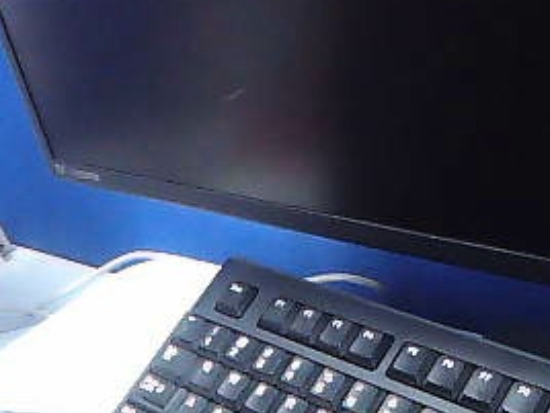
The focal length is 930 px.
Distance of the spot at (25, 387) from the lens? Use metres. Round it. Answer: Close to 0.56 metres.
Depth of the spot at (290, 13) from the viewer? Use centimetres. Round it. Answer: 35 centimetres, roughly.
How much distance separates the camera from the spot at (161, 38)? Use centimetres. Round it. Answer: 40 centimetres, roughly.
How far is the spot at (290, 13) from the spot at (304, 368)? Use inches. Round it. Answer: It comes to 7 inches.
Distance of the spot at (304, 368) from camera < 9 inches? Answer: no
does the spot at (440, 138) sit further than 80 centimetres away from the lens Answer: no
